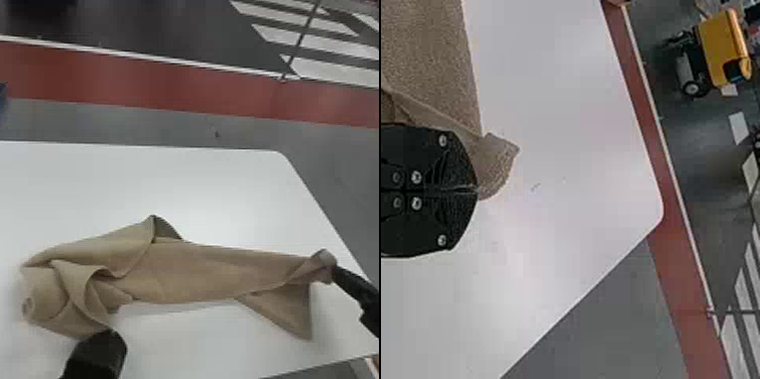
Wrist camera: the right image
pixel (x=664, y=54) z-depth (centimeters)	373.4
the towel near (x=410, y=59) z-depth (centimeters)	27.4
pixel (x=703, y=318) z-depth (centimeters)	292.9
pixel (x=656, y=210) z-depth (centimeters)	60.3
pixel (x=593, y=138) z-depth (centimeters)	48.8
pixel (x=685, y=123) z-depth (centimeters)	376.0
